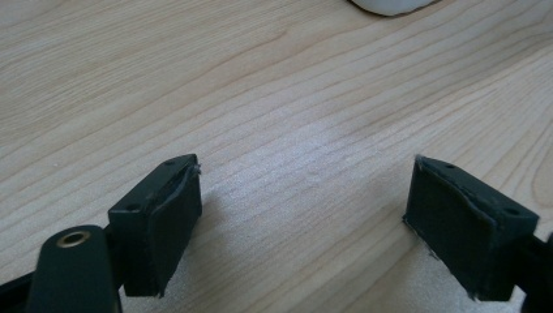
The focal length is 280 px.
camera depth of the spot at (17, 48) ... 14 centimeters.
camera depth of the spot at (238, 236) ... 10 centimeters.
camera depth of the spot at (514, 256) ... 6 centimeters.
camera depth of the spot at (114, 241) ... 6 centimeters.
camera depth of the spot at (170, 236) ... 7 centimeters.
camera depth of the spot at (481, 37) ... 15 centimeters.
